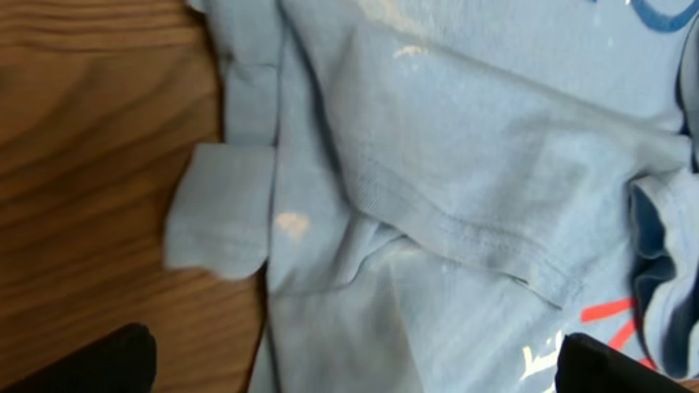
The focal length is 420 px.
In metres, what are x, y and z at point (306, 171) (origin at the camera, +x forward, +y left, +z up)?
(0.149, 0.015, 0.009)

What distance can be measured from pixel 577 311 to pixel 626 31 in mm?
139

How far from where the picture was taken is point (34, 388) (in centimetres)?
6.4

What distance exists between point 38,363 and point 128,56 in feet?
0.369

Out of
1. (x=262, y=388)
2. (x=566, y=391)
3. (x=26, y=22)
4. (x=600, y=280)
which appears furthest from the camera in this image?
(x=600, y=280)

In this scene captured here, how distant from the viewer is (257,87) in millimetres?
148

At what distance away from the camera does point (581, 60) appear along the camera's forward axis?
19.7 centimetres

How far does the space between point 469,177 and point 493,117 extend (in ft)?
0.089

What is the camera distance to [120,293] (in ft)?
0.507

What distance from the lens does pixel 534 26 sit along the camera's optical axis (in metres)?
0.190

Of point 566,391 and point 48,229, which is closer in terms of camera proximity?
point 566,391

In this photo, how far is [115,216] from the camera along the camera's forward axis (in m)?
0.152

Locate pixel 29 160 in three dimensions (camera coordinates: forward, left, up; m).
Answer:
(0.144, 0.108, 0.012)

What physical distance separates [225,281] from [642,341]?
21.1 centimetres

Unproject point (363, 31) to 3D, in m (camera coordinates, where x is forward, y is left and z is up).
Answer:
(0.140, -0.005, 0.054)

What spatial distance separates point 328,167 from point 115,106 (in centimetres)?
7.8

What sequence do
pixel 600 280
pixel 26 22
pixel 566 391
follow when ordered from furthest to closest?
pixel 600 280, pixel 26 22, pixel 566 391

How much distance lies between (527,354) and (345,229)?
0.112 m

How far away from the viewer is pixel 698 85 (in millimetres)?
212

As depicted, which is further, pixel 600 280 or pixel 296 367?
pixel 600 280

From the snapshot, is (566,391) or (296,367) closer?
(566,391)

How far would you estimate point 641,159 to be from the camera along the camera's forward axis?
0.632ft

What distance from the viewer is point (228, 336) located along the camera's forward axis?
16.6 cm
